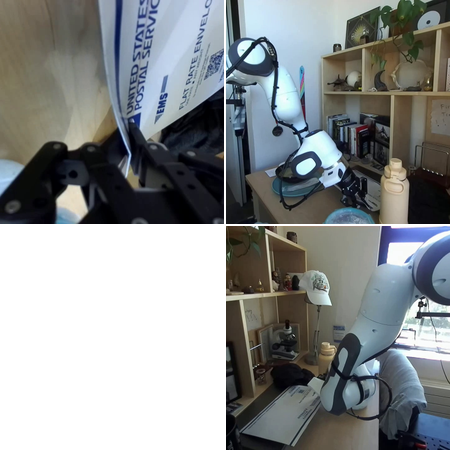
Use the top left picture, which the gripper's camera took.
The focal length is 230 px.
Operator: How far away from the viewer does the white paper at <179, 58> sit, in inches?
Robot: 6.7 in
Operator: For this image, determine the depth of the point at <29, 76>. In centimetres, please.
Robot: 15.0 cm
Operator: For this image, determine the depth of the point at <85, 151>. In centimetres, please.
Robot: 11.8 cm
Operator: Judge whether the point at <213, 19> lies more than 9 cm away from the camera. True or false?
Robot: true
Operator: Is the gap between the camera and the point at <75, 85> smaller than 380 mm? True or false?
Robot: true
